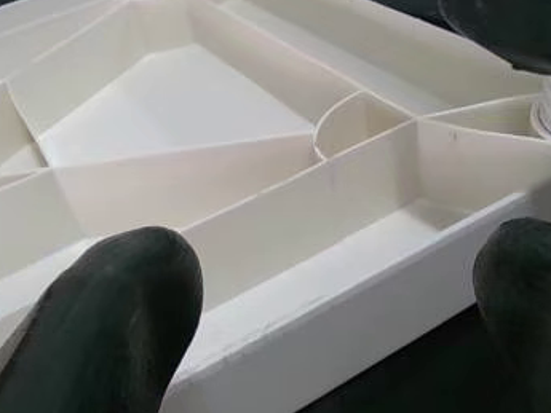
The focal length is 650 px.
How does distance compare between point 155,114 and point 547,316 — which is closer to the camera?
point 547,316

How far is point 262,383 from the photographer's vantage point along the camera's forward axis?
0.117 m

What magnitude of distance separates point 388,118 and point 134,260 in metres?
0.094

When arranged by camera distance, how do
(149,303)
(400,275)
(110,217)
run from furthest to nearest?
(110,217) > (400,275) > (149,303)

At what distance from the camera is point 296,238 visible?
151 millimetres

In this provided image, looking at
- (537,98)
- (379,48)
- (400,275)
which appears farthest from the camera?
(379,48)

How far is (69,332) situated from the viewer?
0.214 ft

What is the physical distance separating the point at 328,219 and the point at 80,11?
0.553ft

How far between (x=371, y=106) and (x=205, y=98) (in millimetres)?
88

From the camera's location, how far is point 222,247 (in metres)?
0.142

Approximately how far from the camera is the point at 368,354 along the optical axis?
0.128m

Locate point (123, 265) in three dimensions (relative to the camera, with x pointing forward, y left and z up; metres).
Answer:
(0.080, 0.019, -0.008)

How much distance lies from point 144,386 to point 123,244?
2.0 cm

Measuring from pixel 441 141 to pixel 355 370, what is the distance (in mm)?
56

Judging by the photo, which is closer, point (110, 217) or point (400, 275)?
point (400, 275)

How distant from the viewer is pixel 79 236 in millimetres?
173

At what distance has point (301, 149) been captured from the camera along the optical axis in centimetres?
15.8

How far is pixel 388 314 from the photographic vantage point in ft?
0.404

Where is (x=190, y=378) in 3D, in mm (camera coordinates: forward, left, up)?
(106, 14, -29)

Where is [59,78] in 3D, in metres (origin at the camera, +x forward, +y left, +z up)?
(0.238, 0.079, 0.046)

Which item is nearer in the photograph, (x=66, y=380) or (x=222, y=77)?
(x=66, y=380)

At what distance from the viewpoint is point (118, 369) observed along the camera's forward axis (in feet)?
0.223
